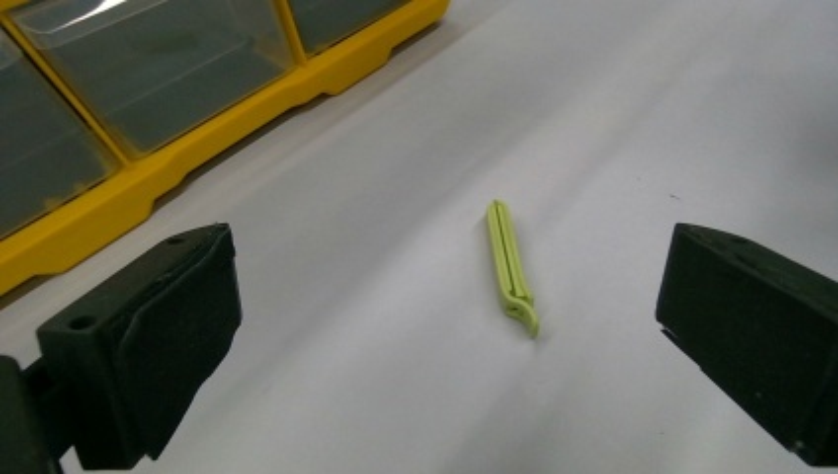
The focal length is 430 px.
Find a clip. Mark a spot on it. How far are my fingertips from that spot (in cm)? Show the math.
Where the fingertips would meet: pixel (457, 244), depth ≈ 11.2 cm
Clip: pixel (510, 267), depth ≈ 17.9 cm
Forward = object depth - fingertip depth = 17.9 - 11.2 = 6.7 cm
Right of the fingertips ≈ 2.8 cm
Down from the fingertips ≈ 1.1 cm
Distance = √(forward² + right² + down²) = √(6.7² + 2.8² + 1.1²) = 7.3 cm
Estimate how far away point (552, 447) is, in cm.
14.5
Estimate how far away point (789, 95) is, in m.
0.244
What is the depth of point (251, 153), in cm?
26.8
